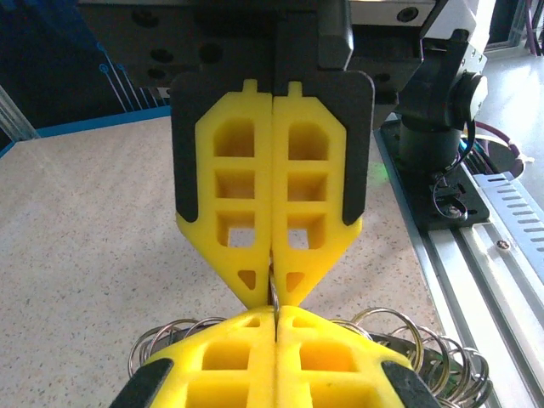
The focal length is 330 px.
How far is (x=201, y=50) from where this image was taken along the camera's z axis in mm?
90

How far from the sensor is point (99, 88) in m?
0.68

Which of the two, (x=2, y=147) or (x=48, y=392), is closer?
(x=48, y=392)

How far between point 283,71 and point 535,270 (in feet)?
1.02

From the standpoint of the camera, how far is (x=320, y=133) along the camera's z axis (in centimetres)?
8.6

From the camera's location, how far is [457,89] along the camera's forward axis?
287 millimetres

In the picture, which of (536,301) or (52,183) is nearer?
(536,301)

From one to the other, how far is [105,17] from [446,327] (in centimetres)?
29.4

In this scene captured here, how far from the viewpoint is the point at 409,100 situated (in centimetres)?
31.0

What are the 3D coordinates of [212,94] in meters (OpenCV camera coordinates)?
(-0.015, -0.027, 0.083)

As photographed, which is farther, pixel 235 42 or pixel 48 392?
pixel 48 392

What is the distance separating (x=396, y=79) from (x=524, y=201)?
307mm

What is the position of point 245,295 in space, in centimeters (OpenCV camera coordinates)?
(-0.7, 2.5, 9.1)

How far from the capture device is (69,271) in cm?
38.8

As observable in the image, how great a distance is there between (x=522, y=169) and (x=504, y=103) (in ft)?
0.50

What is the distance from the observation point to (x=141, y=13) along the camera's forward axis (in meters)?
0.08

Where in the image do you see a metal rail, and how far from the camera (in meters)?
[480,246], 0.307 meters

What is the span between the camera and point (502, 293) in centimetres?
27.2

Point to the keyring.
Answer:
(274,297)
